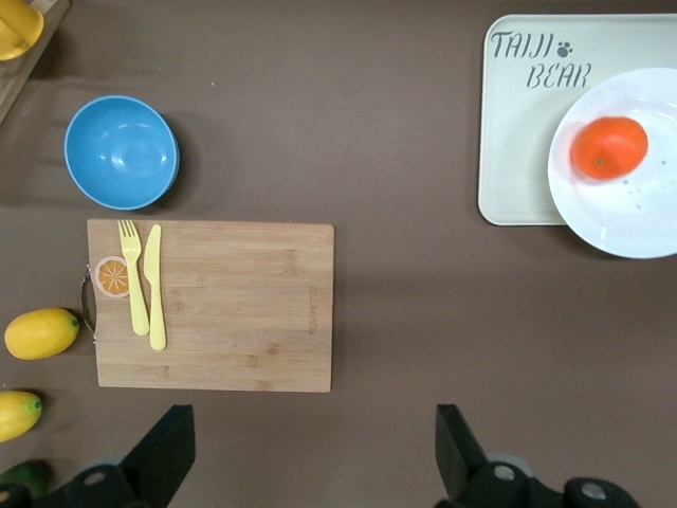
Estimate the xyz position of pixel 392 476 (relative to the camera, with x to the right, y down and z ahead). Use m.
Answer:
(0.077, 0.329, 0.613)

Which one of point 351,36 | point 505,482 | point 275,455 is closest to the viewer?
point 505,482

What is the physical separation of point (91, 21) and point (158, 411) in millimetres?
535

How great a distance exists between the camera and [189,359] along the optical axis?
573 millimetres

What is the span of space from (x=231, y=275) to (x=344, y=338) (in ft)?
0.59

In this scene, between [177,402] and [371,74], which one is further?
[177,402]

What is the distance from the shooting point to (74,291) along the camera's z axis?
1.874 feet

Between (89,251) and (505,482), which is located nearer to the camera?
(505,482)

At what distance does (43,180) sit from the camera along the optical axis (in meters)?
0.55

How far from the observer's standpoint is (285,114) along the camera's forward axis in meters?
0.54

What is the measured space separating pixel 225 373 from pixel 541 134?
541 mm

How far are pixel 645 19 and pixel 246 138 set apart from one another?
0.54 metres

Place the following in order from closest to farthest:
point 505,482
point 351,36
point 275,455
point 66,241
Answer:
1. point 505,482
2. point 351,36
3. point 66,241
4. point 275,455

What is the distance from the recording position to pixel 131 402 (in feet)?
1.95

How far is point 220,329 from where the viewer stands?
56.7 centimetres

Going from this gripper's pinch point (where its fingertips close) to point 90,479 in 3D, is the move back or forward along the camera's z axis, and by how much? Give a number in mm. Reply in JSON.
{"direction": "back", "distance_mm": 62}

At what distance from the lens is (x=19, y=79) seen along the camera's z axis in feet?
1.72

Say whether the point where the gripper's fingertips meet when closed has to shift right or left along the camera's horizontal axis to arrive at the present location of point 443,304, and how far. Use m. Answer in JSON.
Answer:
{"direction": "right", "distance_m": 0.154}

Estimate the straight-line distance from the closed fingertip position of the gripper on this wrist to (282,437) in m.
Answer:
0.49

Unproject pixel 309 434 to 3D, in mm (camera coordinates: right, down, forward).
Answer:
(-48, 260, 603)

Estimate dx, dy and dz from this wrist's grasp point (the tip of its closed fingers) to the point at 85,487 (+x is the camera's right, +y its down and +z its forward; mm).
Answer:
(-53, -6, -64)

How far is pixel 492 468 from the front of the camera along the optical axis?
107 mm

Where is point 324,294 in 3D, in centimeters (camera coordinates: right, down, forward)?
(-2.4, 5.0, 56.0)

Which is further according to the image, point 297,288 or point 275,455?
point 275,455

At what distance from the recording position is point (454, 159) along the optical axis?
55.0 centimetres

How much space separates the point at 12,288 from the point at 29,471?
0.852 feet

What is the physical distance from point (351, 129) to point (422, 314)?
272 millimetres
